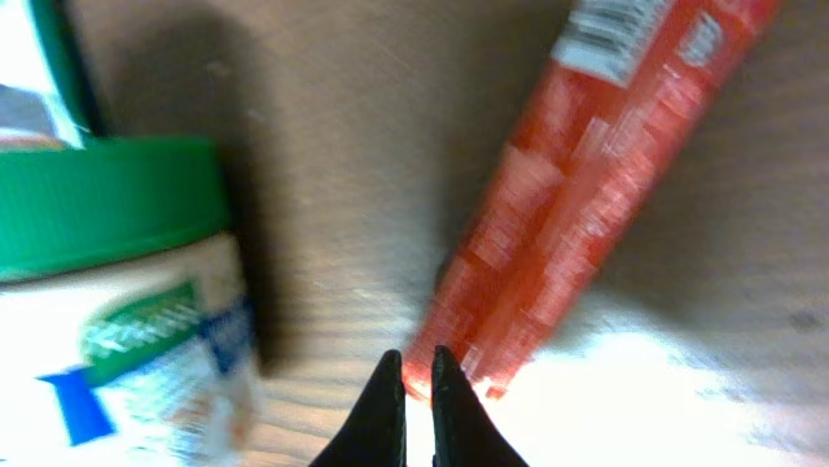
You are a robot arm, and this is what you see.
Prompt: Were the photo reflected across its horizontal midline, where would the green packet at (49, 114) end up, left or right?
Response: Left.

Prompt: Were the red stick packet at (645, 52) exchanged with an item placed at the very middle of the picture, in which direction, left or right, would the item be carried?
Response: Right.

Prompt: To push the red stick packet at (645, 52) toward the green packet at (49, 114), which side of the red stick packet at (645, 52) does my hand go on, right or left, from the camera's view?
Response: Right.

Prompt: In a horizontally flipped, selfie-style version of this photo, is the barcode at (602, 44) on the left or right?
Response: Left.

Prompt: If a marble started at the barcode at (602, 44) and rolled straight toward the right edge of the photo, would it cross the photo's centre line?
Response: No.

